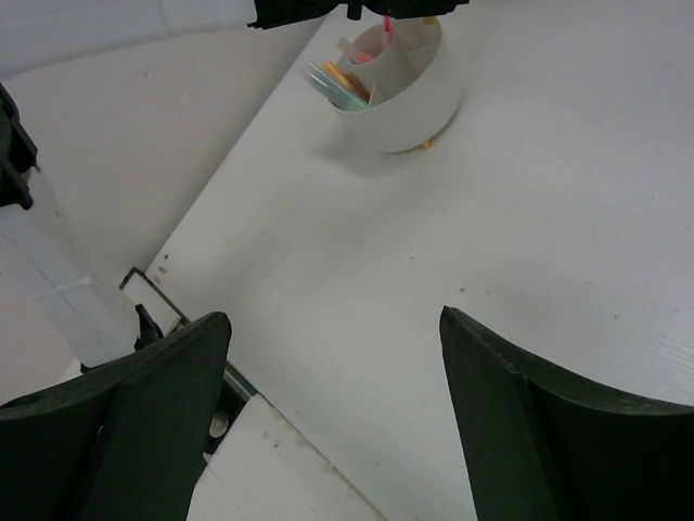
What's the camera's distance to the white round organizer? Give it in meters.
The depth is 0.440 meters.
